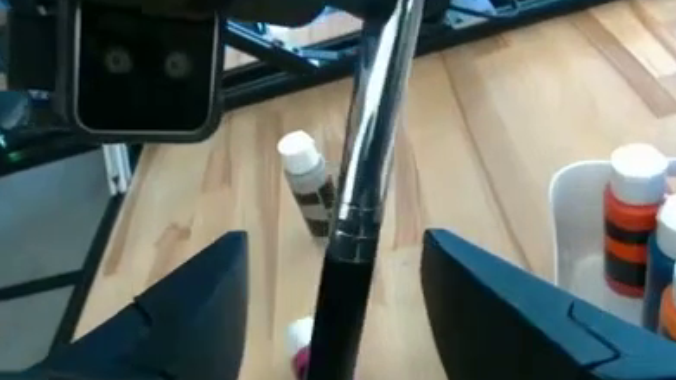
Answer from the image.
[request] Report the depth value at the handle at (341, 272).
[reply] approx. 86 mm
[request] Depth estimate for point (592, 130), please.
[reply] approx. 487 mm
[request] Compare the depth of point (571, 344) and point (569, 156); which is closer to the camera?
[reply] point (571, 344)
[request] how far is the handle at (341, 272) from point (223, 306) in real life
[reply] approx. 18 mm
